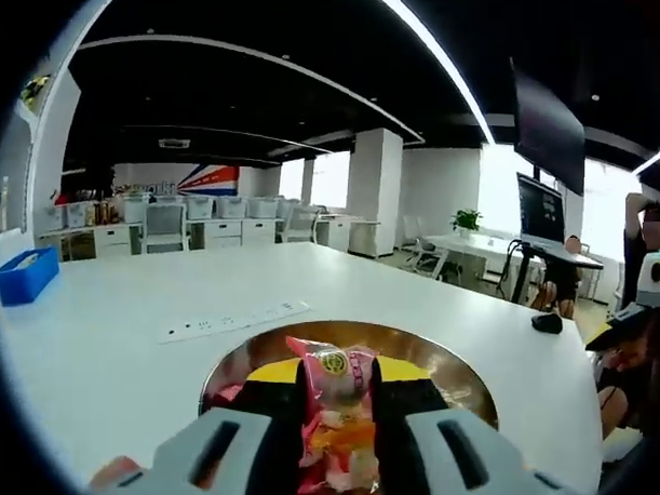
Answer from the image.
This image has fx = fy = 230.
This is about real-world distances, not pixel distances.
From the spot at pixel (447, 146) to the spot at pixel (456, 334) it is 192.7 inches.
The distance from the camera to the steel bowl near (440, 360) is 6.6 inches.
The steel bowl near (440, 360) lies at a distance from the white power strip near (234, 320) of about 12.8 inches.
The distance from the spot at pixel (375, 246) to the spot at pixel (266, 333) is 153.3 inches.
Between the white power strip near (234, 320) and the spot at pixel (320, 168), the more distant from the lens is the spot at pixel (320, 168).
